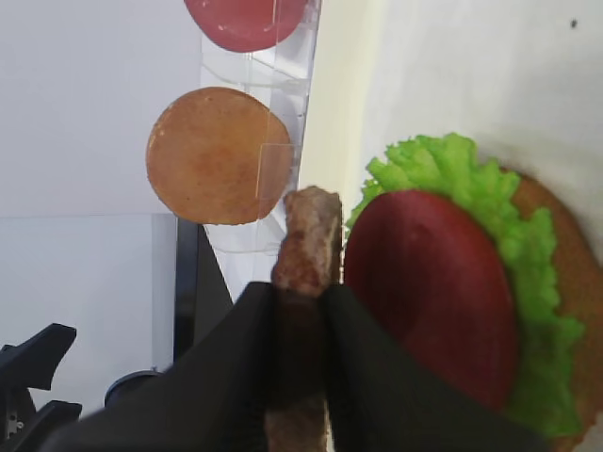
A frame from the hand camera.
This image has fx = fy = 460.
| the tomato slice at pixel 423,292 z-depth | 0.14 metres. |
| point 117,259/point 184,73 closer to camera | Point 184,73. |
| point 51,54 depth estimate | 0.63 metres. |
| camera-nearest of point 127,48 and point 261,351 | Point 261,351. |
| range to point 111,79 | 0.66 metres. |
